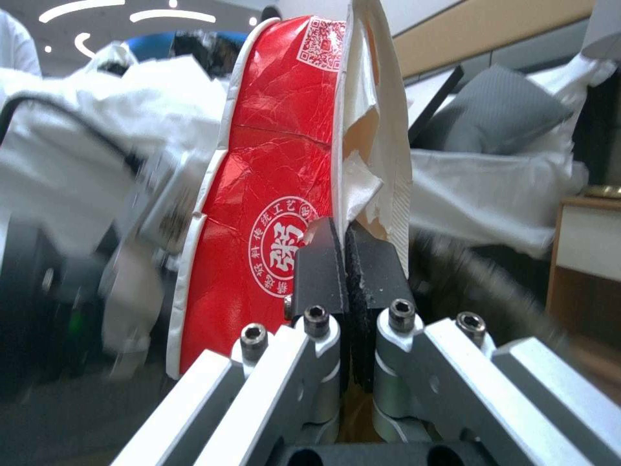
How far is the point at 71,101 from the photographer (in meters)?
0.401

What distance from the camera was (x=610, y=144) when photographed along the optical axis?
1028 millimetres

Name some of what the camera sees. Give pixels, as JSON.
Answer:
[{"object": "packet", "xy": [272, 194]}]

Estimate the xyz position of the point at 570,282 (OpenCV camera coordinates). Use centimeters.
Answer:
(86.0, 12.3, 102.3)

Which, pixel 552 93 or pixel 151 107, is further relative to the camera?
pixel 552 93

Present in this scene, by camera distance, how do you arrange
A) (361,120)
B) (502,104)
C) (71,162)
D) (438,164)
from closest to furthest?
(361,120), (71,162), (438,164), (502,104)

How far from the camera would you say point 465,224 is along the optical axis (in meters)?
0.793

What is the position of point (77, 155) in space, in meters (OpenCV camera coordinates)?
(-0.310, -0.078, 0.413)

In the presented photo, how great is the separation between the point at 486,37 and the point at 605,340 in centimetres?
104.2

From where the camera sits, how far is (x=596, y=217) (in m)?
0.895

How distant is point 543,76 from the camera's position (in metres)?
1.097

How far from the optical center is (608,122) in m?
1.019

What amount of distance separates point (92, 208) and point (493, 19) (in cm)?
163.6

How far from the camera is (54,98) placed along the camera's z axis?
0.394m

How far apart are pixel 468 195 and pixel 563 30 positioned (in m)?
0.819

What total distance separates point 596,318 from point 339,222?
1410 mm

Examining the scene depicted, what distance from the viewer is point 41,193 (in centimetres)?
40.9

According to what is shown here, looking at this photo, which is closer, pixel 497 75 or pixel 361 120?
pixel 361 120
